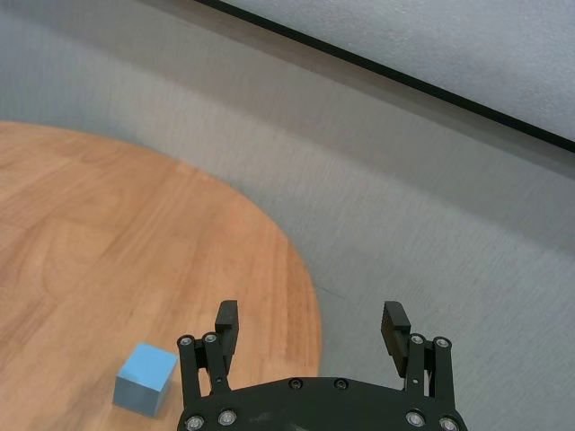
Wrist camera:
Q1. what's the real distance pixel (189,330) to pixel (427,64)
A1. 16.1 inches

Q2. what's the real distance pixel (29,300) to pixel (526,100)
A2. 21.9 inches

Q3. what's the real distance pixel (168,296) to pixel (134,213)
A3. 5.7 inches

Q4. Looking at this photo, what's the depth of pixel (189,330)?
A4. 12.2 inches

Q5. Looking at this photo, what's the depth of pixel (168,296)?
A5. 13.2 inches

Q6. Measured from the camera, is pixel (29,300) farther than pixel (134,213)? Answer yes or no.
A6. no

Q7. What's the camera's distance to pixel (497,247)?
A7. 20.2 inches

